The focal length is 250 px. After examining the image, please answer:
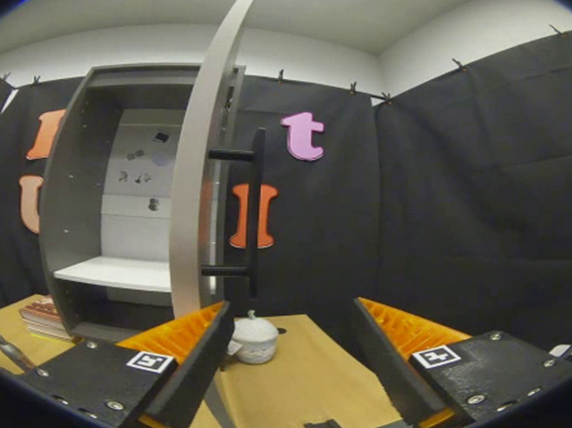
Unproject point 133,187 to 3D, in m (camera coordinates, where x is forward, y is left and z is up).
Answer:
(0.704, 0.496, 0.099)

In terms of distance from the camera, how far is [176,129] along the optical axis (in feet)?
2.433

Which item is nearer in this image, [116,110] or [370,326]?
[370,326]

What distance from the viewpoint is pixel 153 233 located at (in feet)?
2.385

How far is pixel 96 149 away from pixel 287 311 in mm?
856

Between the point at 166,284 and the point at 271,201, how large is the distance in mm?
453

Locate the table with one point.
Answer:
[302,386]

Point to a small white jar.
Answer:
(255,339)

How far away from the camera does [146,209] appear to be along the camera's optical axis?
719 mm

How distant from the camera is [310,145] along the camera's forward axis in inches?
33.62

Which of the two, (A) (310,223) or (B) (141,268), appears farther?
(A) (310,223)

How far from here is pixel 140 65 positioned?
0.439 metres

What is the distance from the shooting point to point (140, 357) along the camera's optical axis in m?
0.066

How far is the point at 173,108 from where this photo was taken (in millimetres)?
721

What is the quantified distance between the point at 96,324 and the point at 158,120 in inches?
29.69

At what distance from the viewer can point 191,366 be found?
0.237ft

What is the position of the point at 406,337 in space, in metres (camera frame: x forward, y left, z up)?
(0.092, -0.056, -0.065)

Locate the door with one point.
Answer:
(197, 187)

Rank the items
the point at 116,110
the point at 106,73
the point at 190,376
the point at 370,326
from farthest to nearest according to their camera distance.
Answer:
the point at 116,110 > the point at 106,73 > the point at 370,326 > the point at 190,376

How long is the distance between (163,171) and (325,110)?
638 millimetres
